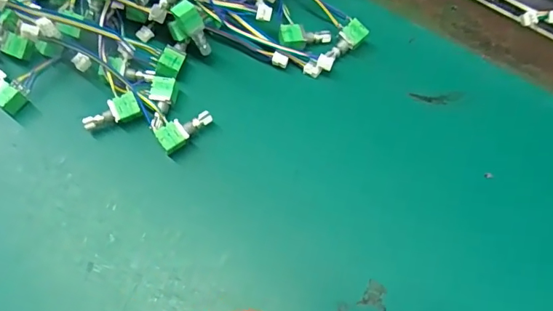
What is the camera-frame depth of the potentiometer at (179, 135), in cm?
22.3
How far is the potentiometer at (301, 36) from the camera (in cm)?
25.2
